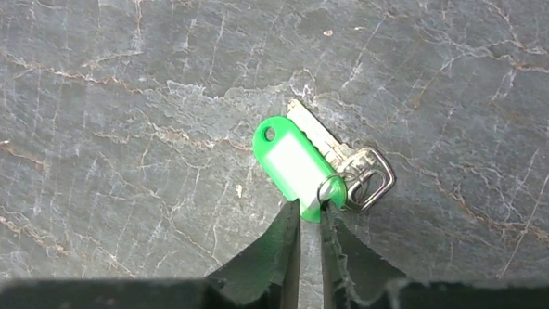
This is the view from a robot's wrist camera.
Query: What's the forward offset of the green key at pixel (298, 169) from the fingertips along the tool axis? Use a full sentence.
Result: Counting only the direction the gripper points, the green key at pixel (298, 169) is ahead of the jaw tips by 16 mm.
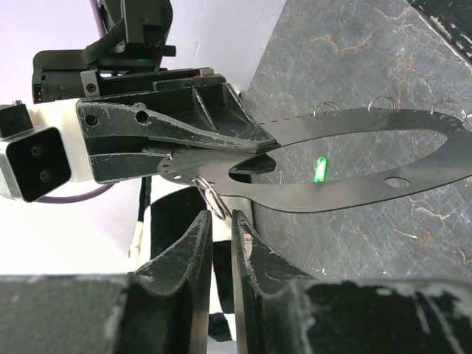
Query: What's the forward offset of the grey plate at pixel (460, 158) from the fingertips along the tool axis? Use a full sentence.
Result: Counting only the direction the gripper points, the grey plate at pixel (460, 158) is ahead of the jaw tips by 17 mm.
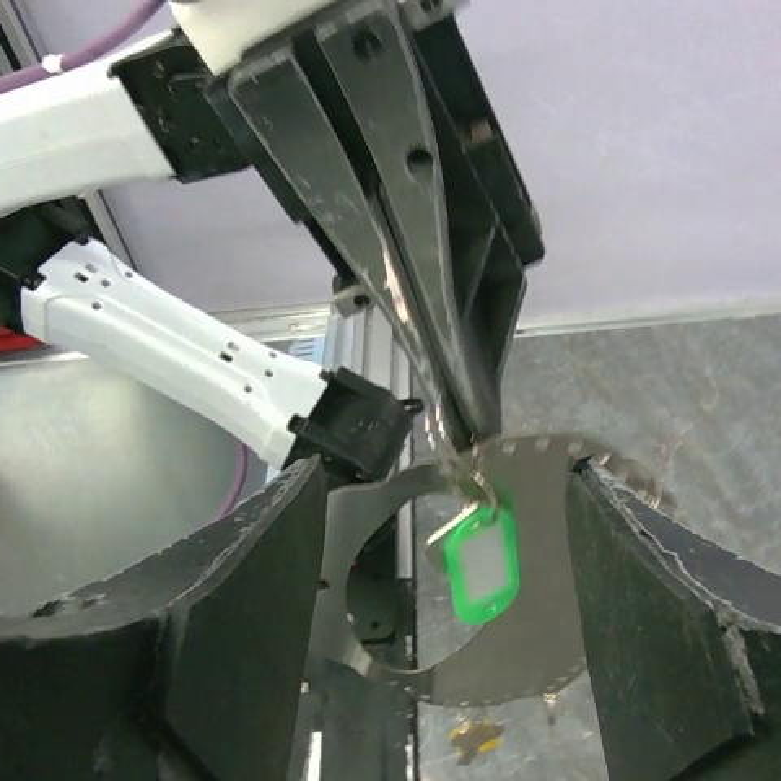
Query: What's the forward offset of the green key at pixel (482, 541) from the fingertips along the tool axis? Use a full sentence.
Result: Counting only the direction the gripper points, the green key at pixel (482, 541) is ahead of the jaw tips by 8 mm.
